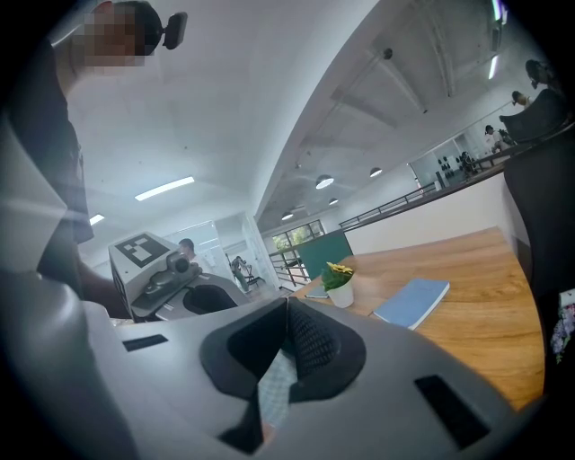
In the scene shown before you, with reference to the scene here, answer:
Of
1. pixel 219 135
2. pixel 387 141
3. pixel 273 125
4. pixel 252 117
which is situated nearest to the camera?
pixel 273 125

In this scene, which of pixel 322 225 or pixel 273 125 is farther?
pixel 322 225

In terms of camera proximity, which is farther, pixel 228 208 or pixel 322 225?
pixel 322 225

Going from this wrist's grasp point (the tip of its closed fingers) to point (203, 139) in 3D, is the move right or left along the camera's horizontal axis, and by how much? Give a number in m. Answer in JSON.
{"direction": "left", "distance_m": 1.646}

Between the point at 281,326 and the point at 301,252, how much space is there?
1.456 meters

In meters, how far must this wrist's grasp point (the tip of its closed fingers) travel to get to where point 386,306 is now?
0.430

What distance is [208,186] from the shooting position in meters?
3.193

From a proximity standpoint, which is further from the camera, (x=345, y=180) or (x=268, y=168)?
(x=345, y=180)

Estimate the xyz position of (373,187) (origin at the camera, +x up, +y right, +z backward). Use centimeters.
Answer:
(174.1, 330.6, -474.7)

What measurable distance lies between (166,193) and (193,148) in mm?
1392

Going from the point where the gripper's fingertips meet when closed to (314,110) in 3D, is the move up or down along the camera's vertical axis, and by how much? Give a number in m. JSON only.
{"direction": "up", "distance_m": 1.228}

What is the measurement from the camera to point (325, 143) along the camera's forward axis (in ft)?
10.760

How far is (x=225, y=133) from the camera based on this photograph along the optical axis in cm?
217.0

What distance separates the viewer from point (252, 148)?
234.6cm

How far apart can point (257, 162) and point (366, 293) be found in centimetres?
261.0

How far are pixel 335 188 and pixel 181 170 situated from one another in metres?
5.074

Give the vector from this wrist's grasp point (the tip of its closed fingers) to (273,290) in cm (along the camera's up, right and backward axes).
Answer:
(-151.6, -41.0, -333.0)

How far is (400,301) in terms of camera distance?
1.065 ft

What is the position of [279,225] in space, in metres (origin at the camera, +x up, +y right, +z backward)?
(0.220, -0.379, -5.443)

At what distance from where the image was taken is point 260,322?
0.236ft

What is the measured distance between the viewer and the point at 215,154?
2.510 metres

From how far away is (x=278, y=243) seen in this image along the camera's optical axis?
17.410ft

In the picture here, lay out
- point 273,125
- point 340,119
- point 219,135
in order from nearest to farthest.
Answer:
point 273,125, point 219,135, point 340,119

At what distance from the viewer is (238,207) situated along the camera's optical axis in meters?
3.459

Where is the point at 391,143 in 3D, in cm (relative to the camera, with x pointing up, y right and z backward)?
(306.4, 353.7, -358.9)

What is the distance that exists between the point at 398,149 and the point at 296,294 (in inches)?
223.45

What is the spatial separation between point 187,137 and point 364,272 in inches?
127.60
